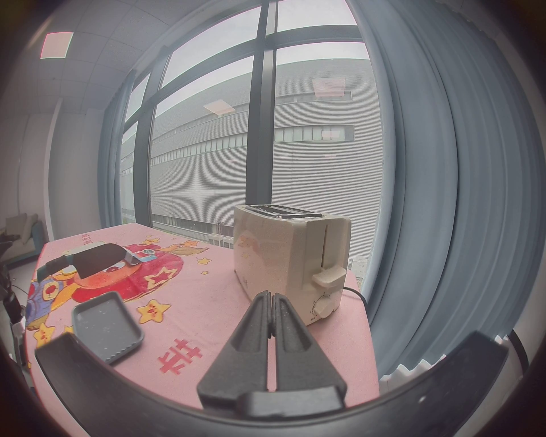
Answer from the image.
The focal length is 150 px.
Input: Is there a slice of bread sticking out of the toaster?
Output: No, no bread is sticking out of the toaster.
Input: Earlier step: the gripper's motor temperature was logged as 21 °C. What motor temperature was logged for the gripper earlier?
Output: The logged motor temperature was 21 °C.
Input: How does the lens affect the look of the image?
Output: Wide fisheye distortion with dark corners
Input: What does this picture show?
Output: A robot gripper points toward a cream toaster on a table with a pink cartoon-patterned cloth, beside tall windows and blue-grey curtains.
Input: For this image, determine the depth of the point at pixel <321, 304>. A rough figure will do. Tell me briefly.
Output: Around 0.18 m.
